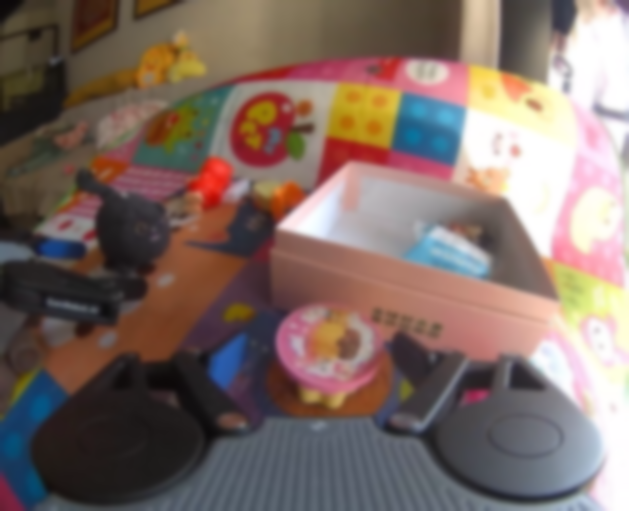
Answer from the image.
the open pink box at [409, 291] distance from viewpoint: 17.0 centimetres
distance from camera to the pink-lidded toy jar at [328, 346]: 14.5 centimetres
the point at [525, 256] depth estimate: 20.1 centimetres
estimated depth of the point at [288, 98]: 41.8 centimetres
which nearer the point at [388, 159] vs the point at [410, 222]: the point at [410, 222]
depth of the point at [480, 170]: 36.8 centimetres
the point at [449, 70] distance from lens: 36.1 centimetres
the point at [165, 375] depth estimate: 7.5 centimetres
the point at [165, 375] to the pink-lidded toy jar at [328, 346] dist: 8.7 centimetres
